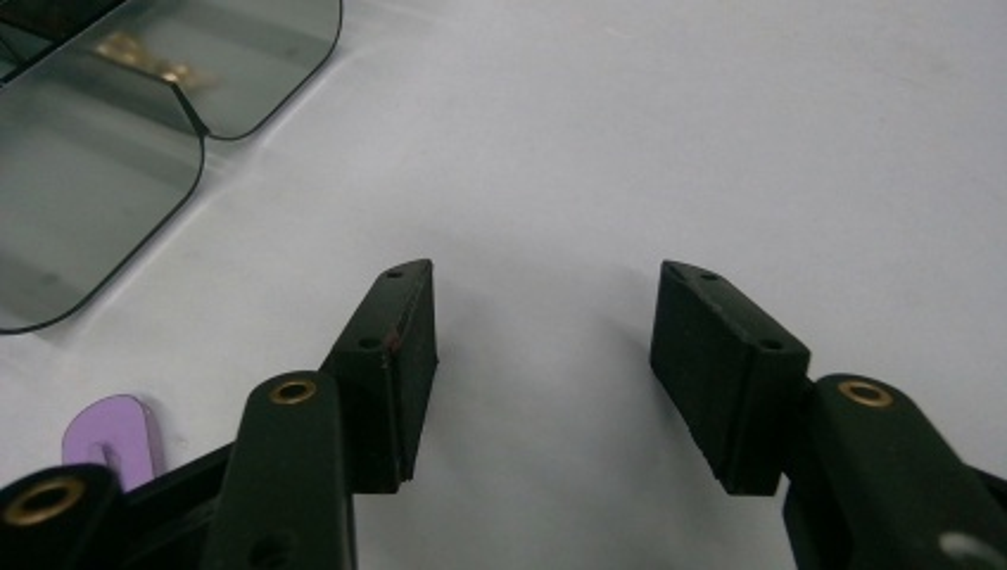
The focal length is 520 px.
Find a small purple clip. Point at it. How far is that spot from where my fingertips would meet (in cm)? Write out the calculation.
Where the fingertips would meet: at (543, 315), depth ~ 11.2 cm
Small purple clip: at (110, 438), depth ~ 9.4 cm
Ahead = object depth - fingertip depth = 9.4 - 11.2 = -1.8 cm
Right of the fingertips ~ -8.1 cm
Down from the fingertips ~ 2.2 cm
Distance = sqrt(ahead**2 + right**2 + down**2) = sqrt((-1.8)**2 + (-8.1)**2 + 2.2**2) = 8.6 cm
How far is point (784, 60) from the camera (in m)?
0.157
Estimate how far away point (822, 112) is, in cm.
14.5
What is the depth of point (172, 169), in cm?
13.2
